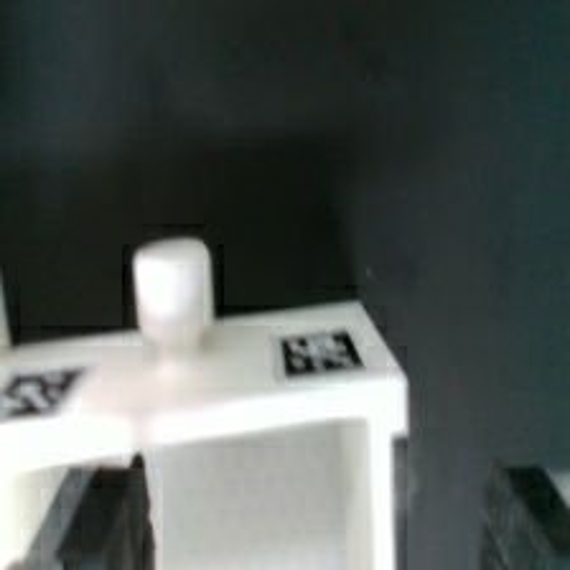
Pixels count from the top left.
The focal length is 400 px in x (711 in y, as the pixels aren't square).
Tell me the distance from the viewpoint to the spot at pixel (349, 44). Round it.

~5 inches

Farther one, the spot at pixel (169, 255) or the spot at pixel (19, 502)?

The spot at pixel (19, 502)

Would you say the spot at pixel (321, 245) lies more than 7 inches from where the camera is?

No

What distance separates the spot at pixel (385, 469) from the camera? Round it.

~4 inches

